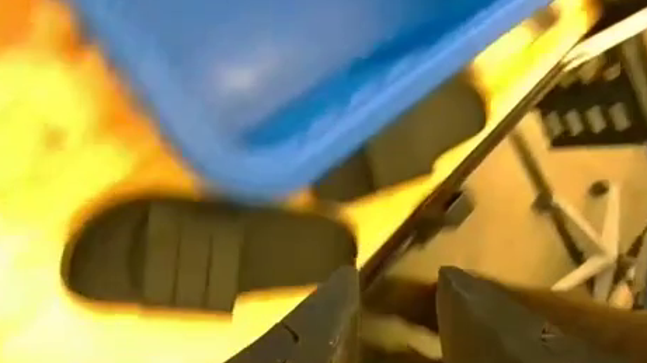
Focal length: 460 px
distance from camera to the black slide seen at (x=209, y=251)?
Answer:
14.5 inches
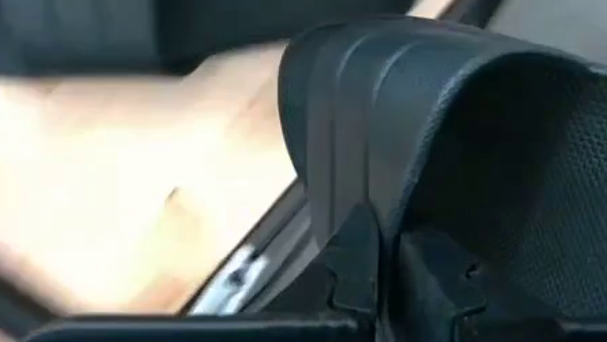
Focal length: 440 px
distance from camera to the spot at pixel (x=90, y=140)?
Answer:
10.6 inches
